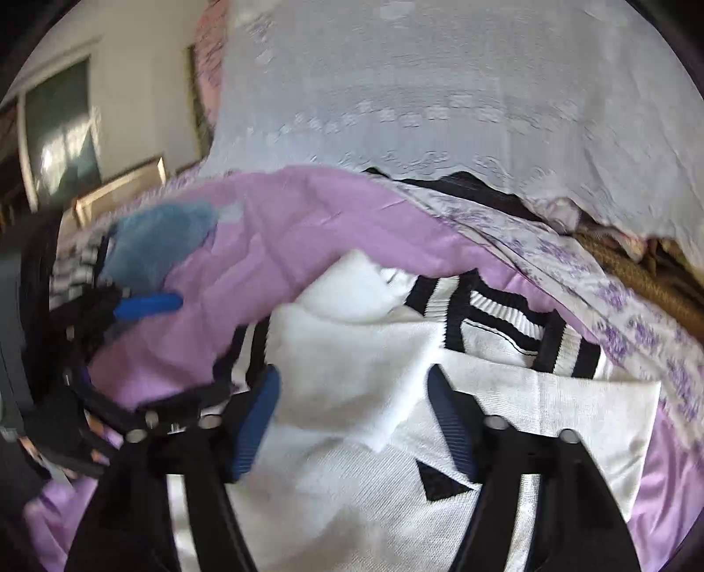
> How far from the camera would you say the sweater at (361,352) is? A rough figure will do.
21 centimetres
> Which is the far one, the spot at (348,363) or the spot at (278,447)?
the spot at (348,363)
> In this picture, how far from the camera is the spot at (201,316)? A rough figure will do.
25 centimetres
